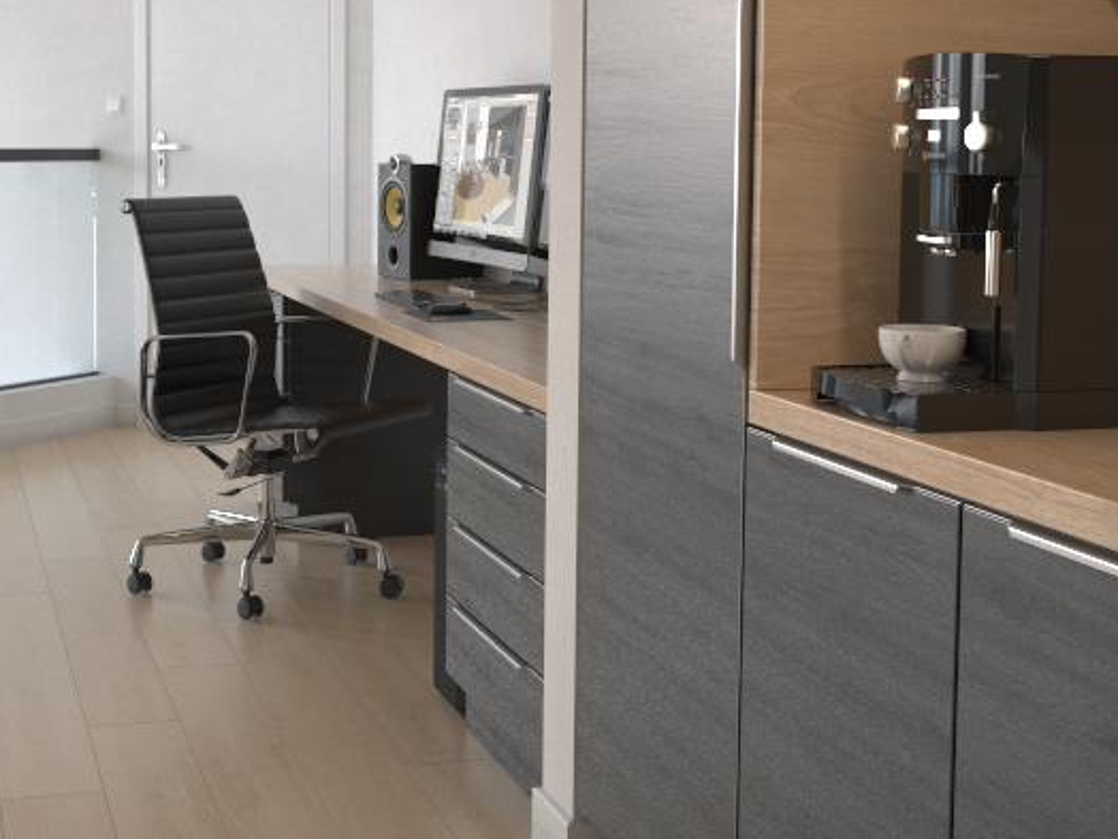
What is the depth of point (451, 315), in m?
4.29
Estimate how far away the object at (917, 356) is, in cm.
209.1
